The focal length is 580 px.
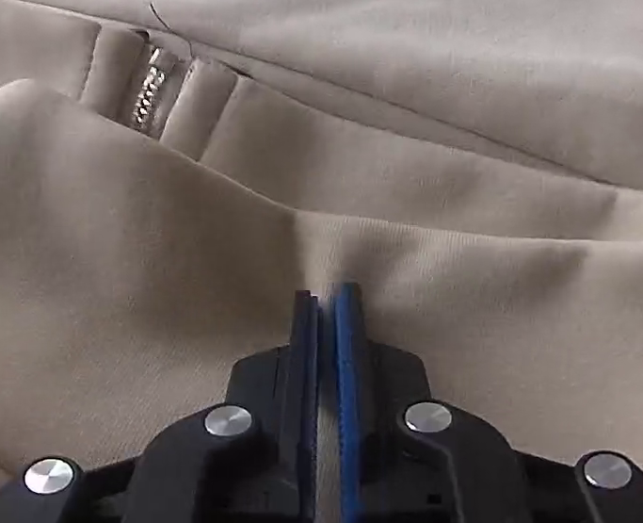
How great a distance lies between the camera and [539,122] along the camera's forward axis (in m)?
0.135

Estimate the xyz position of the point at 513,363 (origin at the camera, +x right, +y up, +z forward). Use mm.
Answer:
(42, -23, 121)

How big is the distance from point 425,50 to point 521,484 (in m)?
0.111

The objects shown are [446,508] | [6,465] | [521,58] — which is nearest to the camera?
[446,508]

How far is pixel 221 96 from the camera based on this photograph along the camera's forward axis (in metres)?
0.140

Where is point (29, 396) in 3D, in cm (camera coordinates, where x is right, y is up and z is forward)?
(-6.4, -3.2, 11.6)

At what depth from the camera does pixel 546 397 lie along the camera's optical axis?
118 mm

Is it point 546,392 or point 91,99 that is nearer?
point 546,392

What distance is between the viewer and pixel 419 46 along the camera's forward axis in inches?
5.62

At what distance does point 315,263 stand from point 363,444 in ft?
0.189

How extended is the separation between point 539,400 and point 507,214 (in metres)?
0.045

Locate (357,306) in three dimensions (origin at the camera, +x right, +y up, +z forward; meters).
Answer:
(0.007, -0.009, 0.116)

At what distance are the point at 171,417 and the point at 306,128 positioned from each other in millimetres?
76

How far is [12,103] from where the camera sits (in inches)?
5.19

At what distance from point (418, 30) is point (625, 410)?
11.2 cm

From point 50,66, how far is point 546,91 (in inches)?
5.46

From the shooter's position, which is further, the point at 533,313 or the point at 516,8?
the point at 516,8

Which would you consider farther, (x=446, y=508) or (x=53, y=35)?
(x=53, y=35)

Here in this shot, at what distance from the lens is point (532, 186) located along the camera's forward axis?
0.135 meters

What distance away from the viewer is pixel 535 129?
0.136 meters

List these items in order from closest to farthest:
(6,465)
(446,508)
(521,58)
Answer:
(446,508) < (6,465) < (521,58)

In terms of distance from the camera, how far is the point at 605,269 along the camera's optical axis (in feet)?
0.403

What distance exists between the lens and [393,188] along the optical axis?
13.8 cm
